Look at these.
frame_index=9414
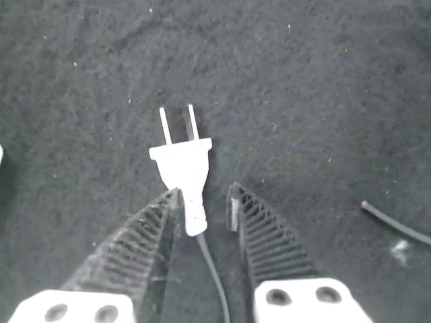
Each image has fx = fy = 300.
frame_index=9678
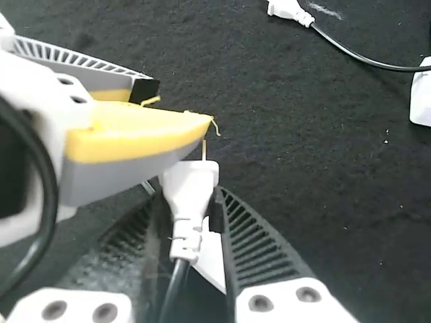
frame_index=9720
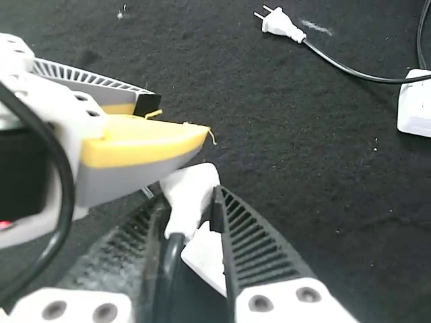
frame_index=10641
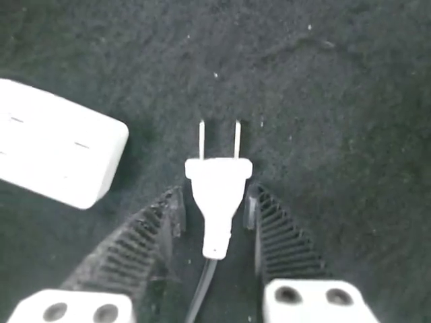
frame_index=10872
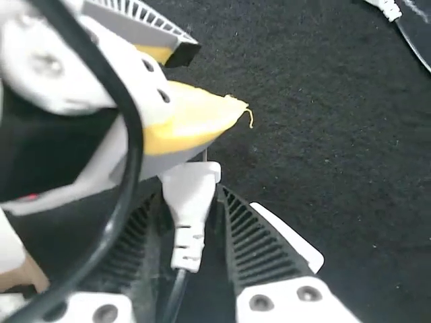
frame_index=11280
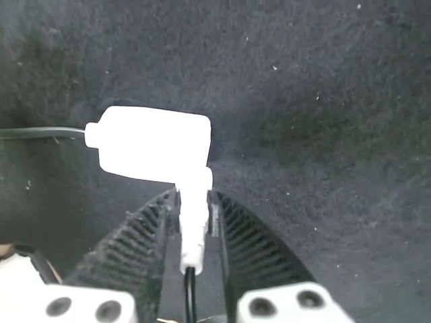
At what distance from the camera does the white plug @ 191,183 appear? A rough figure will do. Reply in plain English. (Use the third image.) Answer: 123 mm or so.
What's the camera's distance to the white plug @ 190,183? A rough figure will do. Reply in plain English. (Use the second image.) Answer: Looks like 120 mm.
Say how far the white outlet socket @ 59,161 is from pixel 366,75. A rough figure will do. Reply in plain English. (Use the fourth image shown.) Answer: Roughly 112 mm in a straight line.
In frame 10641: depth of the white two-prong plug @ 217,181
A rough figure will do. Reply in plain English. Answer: 112 mm, roughly.
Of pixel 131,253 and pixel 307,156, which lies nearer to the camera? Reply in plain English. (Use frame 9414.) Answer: Pretty sure it's pixel 131,253.
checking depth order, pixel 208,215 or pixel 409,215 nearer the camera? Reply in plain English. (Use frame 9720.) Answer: Pixel 208,215 is nearer.
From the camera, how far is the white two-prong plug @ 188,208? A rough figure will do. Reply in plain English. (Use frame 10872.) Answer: The depth is 114 mm.
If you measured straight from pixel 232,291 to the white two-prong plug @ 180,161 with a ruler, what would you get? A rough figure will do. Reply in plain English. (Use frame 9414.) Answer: Estimated: 64 mm.
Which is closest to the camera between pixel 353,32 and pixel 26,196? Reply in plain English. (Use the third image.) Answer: Pixel 26,196 is closer to the camera.
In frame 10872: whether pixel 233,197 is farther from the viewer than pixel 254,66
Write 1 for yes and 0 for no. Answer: 0
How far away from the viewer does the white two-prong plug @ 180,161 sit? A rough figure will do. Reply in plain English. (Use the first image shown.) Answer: 123 mm, roughly.
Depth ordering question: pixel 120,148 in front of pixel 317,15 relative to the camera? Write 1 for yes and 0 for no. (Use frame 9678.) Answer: 1
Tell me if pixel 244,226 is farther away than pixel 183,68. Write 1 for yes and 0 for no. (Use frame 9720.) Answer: 0
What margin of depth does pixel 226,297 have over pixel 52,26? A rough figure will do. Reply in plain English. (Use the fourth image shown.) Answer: Something like 23 mm.
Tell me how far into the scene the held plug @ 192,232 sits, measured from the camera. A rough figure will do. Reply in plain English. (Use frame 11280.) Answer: 121 mm from the camera.
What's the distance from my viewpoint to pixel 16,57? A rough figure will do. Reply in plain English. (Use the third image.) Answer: I'd say 114 mm.
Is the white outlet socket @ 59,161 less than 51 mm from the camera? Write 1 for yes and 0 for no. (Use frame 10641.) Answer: 0
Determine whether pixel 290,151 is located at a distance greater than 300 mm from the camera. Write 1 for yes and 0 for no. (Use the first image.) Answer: 0
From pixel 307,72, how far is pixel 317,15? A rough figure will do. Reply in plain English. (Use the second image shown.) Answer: It comes to 71 mm.
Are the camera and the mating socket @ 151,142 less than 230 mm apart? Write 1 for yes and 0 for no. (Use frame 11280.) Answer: 1
